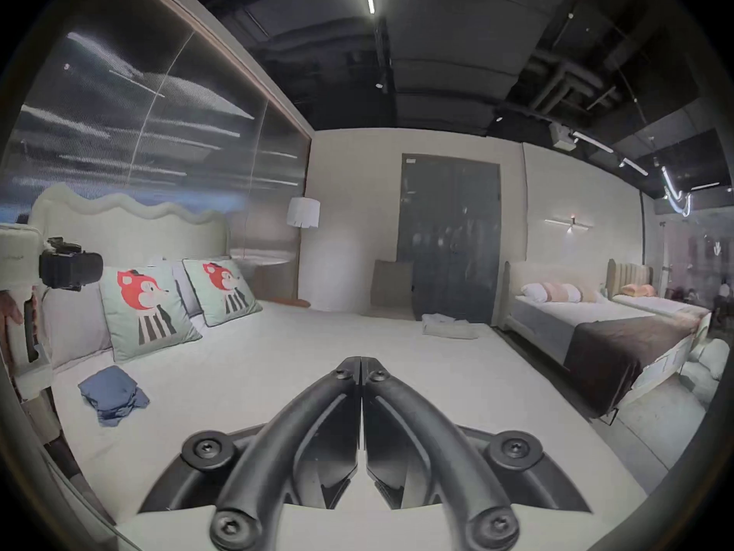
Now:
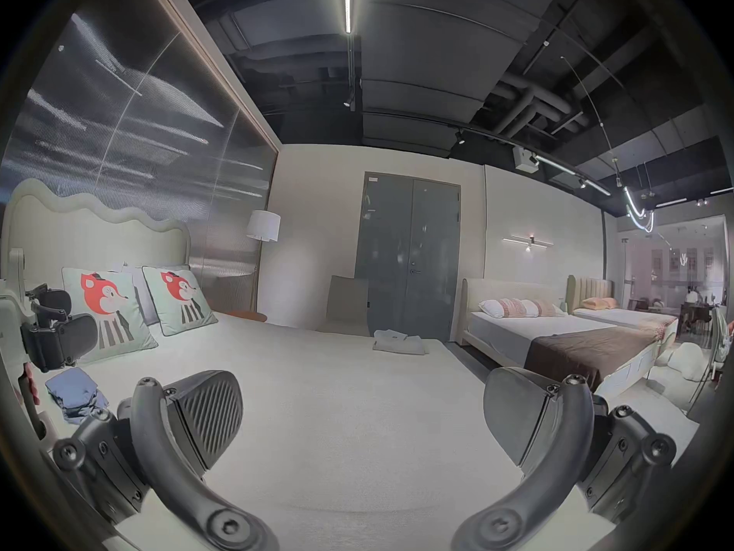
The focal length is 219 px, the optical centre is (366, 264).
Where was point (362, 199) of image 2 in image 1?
[401, 182]
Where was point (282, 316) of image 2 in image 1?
[325, 302]
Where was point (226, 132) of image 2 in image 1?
[258, 123]
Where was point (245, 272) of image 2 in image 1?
[285, 259]
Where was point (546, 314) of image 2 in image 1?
[587, 299]
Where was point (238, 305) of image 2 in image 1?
[281, 292]
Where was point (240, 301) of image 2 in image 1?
[283, 288]
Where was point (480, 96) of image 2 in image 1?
[513, 71]
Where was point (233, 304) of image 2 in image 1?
[276, 291]
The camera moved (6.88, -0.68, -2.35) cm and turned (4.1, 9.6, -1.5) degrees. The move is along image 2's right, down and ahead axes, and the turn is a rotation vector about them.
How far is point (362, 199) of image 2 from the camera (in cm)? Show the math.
Match in image 1: (401, 182)
Lens distortion: small
With the camera's turn undone = (401, 182) rotated by (-4.1, -9.6, 1.5) degrees = (365, 201)
Parallax in x = 365 − 362 = 3 px, too small to triangulate
Depth ≈ 298.8 cm
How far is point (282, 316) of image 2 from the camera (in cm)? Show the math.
Match in image 1: (325, 302)
Lens distortion: small
With the camera's turn undone = (325, 302) rotated by (-4.1, -9.6, 1.5) degrees = (283, 319)
Parallax in y = 319 − 316 = 3 px, too small to triangulate
Depth ≈ 283.2 cm
